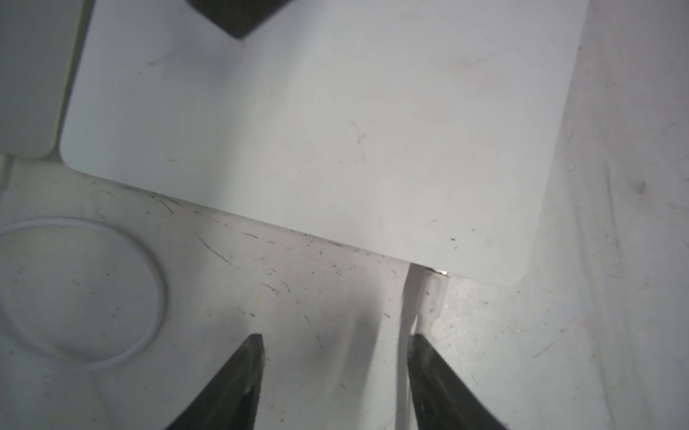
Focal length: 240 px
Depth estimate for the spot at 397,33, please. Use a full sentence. The spot at 397,33 sits 4.3 inches from the camera.
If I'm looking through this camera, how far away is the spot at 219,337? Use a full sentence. In camera coordinates, the spot at 219,337 has a depth of 4.8 inches.
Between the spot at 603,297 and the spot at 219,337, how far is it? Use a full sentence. The direct distance between the spot at 219,337 and the spot at 603,297 works out to 7.5 inches.
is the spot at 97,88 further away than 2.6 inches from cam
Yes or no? yes
